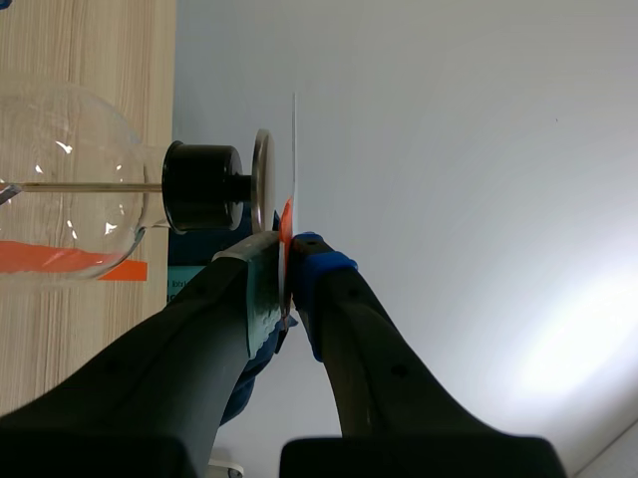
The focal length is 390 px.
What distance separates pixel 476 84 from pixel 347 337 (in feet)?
3.029

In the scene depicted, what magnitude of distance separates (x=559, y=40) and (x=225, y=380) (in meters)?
1.004

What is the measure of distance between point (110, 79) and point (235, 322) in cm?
33.1

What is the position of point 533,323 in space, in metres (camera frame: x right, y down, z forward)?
(0.718, 0.298, 1.331)

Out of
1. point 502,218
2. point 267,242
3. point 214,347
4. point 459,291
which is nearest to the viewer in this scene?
point 214,347

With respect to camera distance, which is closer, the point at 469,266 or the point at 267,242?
the point at 267,242

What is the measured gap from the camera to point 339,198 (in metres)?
1.013

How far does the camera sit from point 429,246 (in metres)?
1.118

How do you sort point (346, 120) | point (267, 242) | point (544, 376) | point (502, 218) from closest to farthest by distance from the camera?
1. point (267, 242)
2. point (346, 120)
3. point (502, 218)
4. point (544, 376)

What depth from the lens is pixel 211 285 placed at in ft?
0.295

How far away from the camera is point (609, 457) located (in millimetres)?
1907

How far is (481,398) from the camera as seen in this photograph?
1631 millimetres

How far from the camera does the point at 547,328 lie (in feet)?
4.417

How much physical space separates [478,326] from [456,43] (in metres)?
0.921

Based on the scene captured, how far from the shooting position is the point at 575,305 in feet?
4.186

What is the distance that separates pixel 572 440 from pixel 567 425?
17.5 centimetres

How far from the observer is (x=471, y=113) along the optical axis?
2.946 ft

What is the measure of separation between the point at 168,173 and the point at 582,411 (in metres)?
2.127

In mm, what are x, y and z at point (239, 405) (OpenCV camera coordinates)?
(-137, 271, 621)

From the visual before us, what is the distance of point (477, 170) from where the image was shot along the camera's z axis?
98.1 cm

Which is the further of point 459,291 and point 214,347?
point 459,291

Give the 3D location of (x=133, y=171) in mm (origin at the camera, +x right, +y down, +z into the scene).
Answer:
(-75, -25, 151)

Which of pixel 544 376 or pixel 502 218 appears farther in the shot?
pixel 544 376
